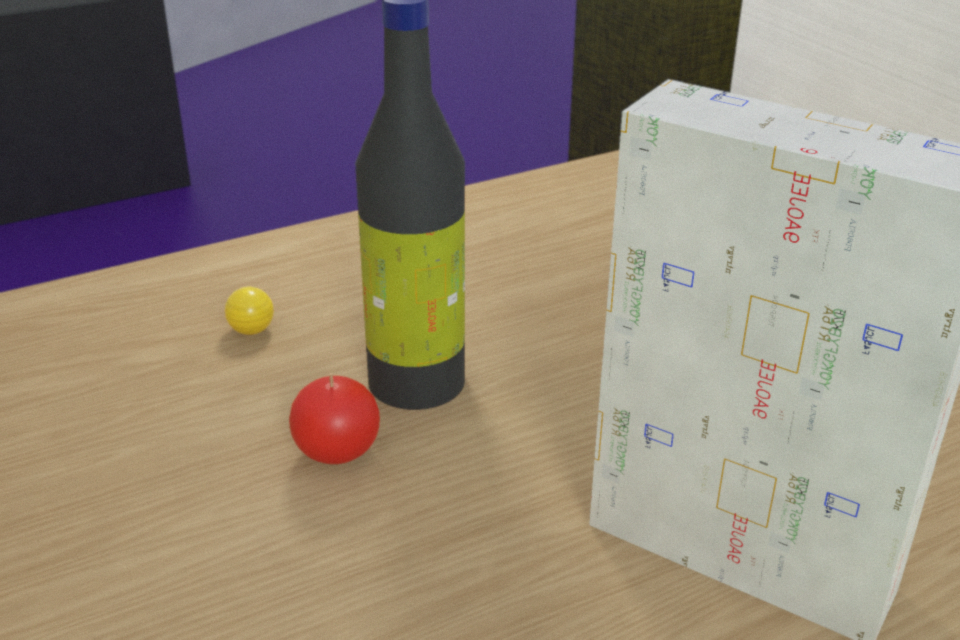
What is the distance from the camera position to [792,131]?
554mm

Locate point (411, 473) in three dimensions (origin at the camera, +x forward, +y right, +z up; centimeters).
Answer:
(77.7, -4.8, -10.7)

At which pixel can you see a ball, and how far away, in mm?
(249, 310), 898 mm

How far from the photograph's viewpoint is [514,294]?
38.60 inches

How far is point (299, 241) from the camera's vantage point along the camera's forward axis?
3.477 feet

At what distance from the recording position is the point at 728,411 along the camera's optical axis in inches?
24.69

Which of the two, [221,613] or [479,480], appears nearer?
[221,613]

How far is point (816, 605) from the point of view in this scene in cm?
65.6

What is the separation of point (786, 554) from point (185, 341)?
512 mm

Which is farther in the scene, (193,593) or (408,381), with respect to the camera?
(408,381)

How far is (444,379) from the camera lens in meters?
0.832

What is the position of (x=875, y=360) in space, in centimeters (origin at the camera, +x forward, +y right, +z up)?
(56.2, 20.0, -2.0)

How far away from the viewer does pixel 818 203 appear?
21.25 inches

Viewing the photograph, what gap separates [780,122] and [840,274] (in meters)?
0.083

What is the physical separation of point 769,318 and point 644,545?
0.200 metres

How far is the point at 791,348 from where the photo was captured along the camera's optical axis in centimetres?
58.6

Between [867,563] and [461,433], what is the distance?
0.305 meters

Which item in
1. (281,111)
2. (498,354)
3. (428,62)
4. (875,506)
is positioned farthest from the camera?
(281,111)
